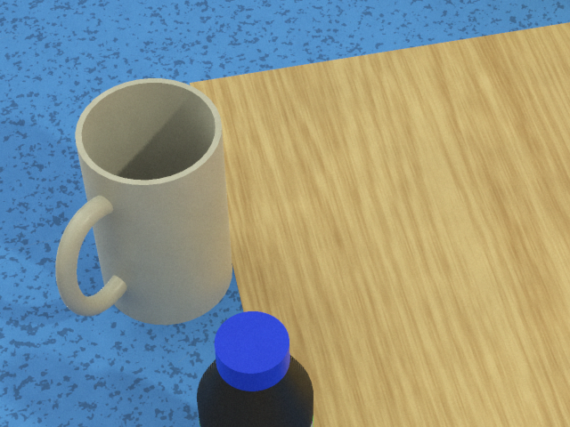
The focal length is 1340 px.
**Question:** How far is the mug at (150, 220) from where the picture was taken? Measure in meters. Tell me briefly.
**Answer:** 0.634m from the camera.

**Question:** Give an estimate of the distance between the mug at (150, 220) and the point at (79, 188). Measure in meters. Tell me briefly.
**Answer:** 0.139m

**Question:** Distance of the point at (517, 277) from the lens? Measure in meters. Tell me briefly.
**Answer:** 0.716m, roughly.

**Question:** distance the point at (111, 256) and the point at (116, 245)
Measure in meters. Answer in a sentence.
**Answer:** The distance is about 0.014m.

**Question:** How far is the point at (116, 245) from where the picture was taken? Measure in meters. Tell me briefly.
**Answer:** About 0.657m from the camera.

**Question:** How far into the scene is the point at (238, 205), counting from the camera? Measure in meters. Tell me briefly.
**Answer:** Around 0.751m.

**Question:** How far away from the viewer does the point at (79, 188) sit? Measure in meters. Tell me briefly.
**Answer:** Estimated at 0.762m.

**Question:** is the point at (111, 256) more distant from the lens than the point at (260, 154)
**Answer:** no

